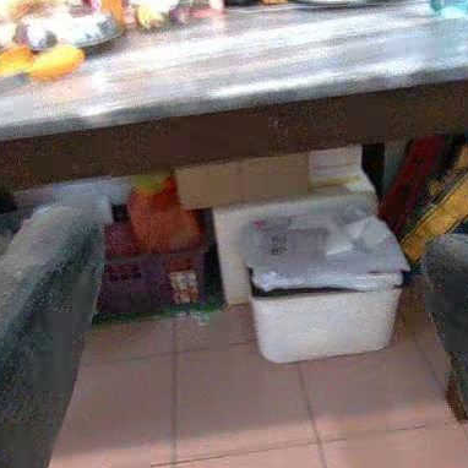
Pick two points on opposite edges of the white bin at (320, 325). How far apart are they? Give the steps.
True span ≈ 29.1 cm
Edge pixels: (257, 329), (394, 322)
Span in the image = √((394 - 257)² + (329 - 322)²) = 137 px
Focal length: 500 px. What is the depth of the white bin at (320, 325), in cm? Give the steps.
Distance from the camera = focal length × true span / span in the image = 500 × 29.1 / 137 = 106.2 cm
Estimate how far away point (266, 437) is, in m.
0.965
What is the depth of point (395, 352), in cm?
109.9
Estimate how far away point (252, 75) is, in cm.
59.4
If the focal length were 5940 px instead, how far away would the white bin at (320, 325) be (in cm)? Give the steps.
Distance from the camera = focal length × true span / span in the image = 5940 × 29.1 / 137 = 1261.7 cm
